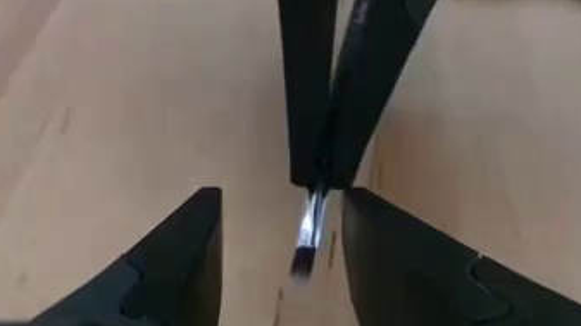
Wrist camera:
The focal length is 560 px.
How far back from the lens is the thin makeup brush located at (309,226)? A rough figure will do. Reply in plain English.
That's 5 inches.

